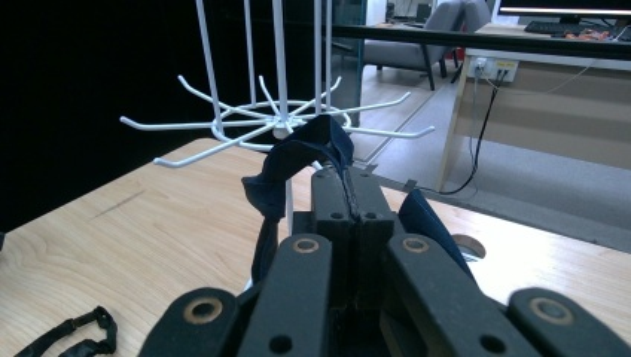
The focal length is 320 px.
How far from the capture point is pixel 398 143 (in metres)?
2.053

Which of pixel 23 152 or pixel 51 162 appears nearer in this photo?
pixel 23 152

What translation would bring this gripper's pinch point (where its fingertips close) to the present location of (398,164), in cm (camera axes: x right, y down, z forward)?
(46.4, -8.5, 172.8)

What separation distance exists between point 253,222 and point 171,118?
3.153ft

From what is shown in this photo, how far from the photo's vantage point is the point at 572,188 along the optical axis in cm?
163.8

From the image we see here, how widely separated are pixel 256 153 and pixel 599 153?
1.327 meters

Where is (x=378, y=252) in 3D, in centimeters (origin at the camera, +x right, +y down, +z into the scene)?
(1.6, 1.8, 8.0)

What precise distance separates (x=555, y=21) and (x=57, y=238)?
1820mm

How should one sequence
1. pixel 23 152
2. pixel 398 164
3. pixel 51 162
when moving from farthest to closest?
pixel 398 164 → pixel 51 162 → pixel 23 152

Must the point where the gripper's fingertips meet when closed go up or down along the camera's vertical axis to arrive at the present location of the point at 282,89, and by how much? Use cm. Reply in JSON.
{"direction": "up", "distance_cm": 6.9}

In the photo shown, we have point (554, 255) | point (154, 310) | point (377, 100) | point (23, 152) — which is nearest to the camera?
point (154, 310)

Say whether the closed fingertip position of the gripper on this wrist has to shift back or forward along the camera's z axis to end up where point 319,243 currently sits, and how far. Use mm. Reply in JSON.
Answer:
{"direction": "back", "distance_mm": 41}

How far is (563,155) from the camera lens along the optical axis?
4.177ft

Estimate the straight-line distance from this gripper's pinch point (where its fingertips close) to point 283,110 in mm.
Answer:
140

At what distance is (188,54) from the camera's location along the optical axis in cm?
122.1

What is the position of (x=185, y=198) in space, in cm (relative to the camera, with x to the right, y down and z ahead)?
(-20.1, 3.2, 50.3)

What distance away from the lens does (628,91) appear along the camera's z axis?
1.078 m

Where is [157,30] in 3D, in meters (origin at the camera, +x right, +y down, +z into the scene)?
(-0.527, -0.494, 1.074)

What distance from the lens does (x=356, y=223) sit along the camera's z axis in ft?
0.268

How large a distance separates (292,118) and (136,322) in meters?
0.263

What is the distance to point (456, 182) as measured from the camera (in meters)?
1.702

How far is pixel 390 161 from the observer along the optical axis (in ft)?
6.113

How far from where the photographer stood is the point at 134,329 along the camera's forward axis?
317 millimetres

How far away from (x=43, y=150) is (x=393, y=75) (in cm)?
315.1

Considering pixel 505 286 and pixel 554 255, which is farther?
pixel 554 255

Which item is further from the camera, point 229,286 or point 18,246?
point 18,246

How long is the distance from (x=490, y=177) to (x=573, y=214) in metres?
0.399
